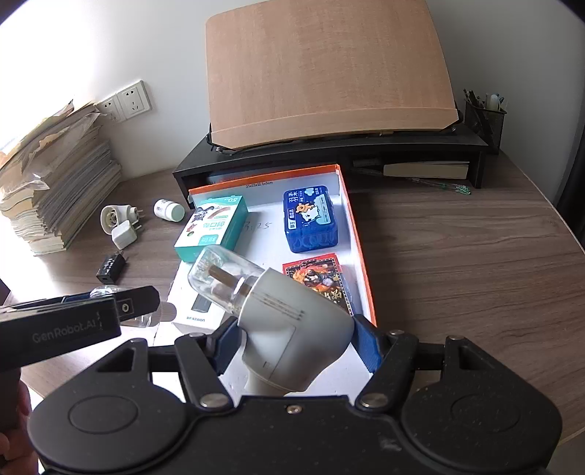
From the lens, the spot at <83, 206> is about 0.525 m away.
From the lens, the grey plug-in vaporizer at <293, 329> is about 0.114 m away.
The spot at <180, 40> and the grey plug-in vaporizer at <293, 329> sit about 0.613 m from each other.
The z-distance from the camera to the spot at <386, 188> is 0.391 m.
The distance between the lens and the spot at <476, 68> is 0.390 m.
Measured point to point, the spot at <373, 61> and the spot at <83, 206> are 0.685 m apart.
Of the spot at <180, 40> and the spot at <373, 61>, the one farther from the camera is the spot at <180, 40>.
